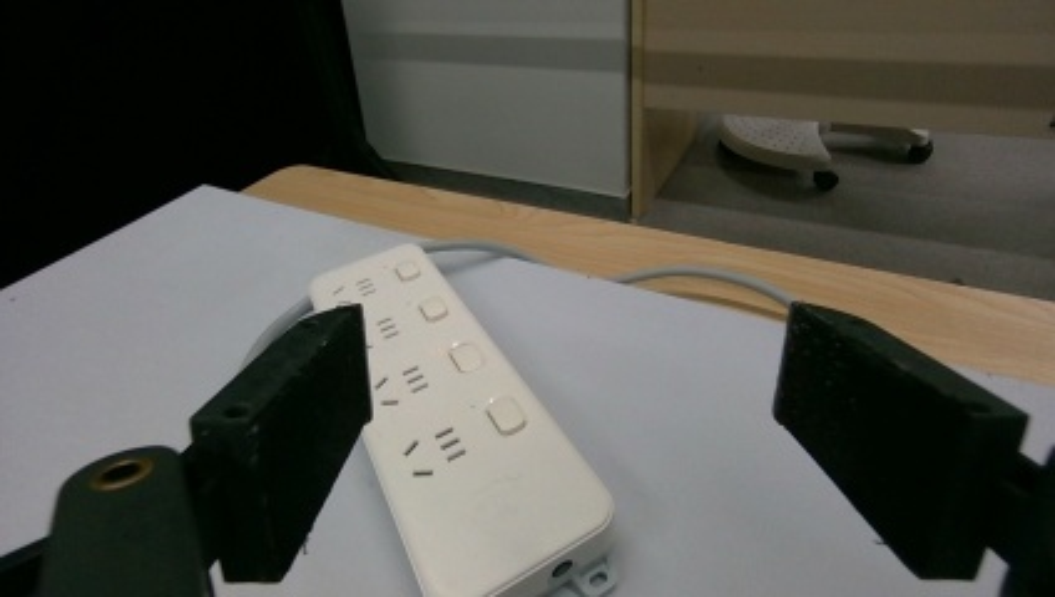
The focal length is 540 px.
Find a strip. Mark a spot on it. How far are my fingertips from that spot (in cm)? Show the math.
Where the fingertips would meet: at (569, 329), depth ~ 11.2 cm
Strip: at (461, 421), depth ~ 22.1 cm
Forward = object depth - fingertip depth = 22.1 - 11.2 = 10.9 cm
Right of the fingertips ~ -3.5 cm
Down from the fingertips ~ 4.4 cm
Total distance = sqrt(forward**2 + right**2 + down**2) = sqrt(10.9**2 + (-3.5)**2 + 4.4**2) = 12.3 cm
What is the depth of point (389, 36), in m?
1.531
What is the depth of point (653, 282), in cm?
34.6
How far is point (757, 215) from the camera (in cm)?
149.4
